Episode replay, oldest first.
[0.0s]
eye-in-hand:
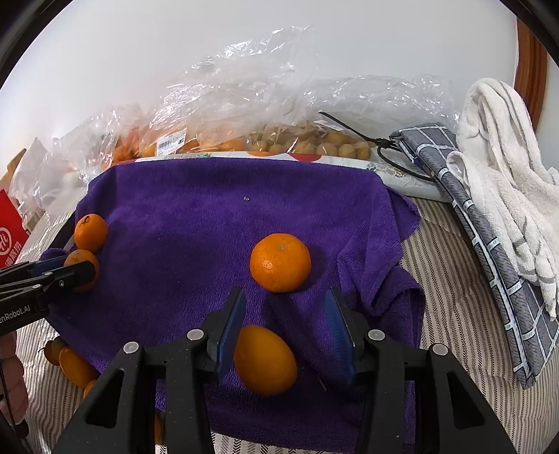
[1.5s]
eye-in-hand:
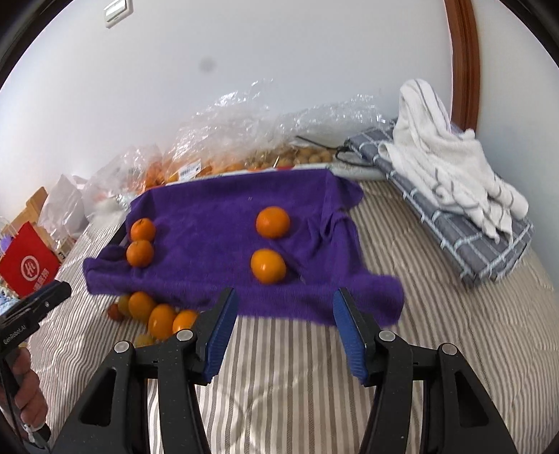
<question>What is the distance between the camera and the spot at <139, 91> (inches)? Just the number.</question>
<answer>15</answer>
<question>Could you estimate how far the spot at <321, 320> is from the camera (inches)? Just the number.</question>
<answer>7</answer>
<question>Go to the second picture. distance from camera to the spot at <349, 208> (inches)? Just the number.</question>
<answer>11</answer>
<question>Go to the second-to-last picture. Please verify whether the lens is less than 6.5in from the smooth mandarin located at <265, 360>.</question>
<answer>yes</answer>
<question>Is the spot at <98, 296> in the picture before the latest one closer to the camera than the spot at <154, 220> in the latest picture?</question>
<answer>yes</answer>
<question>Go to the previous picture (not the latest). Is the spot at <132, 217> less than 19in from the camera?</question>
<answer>yes</answer>
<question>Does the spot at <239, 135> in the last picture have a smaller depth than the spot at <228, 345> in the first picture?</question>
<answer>no</answer>
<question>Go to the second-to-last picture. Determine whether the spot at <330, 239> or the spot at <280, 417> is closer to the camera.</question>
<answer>spot at <280, 417></answer>
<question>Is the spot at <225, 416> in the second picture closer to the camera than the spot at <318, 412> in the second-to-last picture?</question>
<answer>no</answer>
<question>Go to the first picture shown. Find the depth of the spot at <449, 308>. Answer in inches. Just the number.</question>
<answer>5</answer>
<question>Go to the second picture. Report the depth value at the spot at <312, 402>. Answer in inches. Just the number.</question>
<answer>5</answer>
